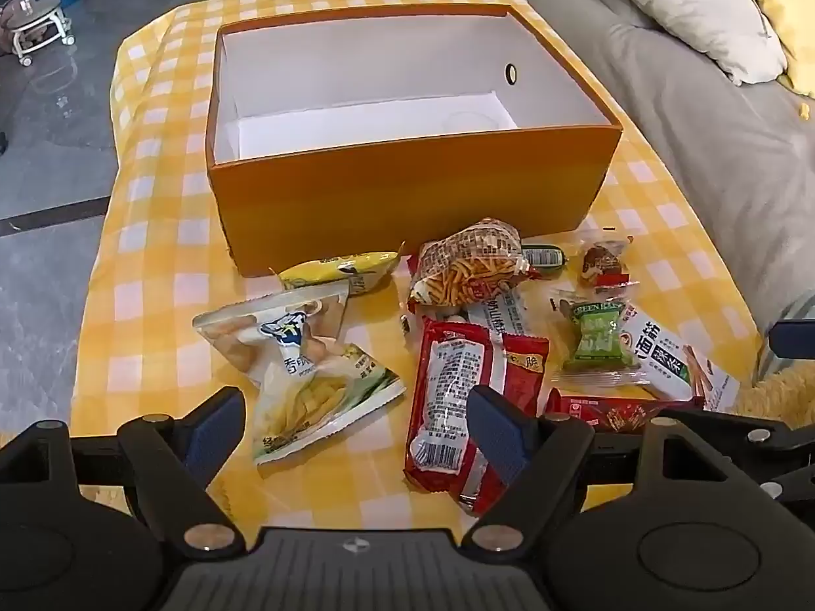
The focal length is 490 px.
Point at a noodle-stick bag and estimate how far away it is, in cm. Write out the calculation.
Pixel: (475, 260)
Opposite edges: (410, 292), (521, 244)
Size in the image = sqrt((521 - 410)**2 + (292 - 244)**2) = 121 px
Actual size ~ 7.8 cm
Depth = focal length * actual size / size in the image = 490 * 7.8 / 121 = 31.6 cm
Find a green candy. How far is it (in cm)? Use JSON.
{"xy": [600, 336], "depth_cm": 29.6}
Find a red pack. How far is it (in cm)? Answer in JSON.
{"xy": [452, 405], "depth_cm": 27.9}
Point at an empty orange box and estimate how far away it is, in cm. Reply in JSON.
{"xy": [413, 188], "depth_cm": 32.4}
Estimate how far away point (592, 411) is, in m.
0.288
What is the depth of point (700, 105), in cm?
56.9
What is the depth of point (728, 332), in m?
0.331
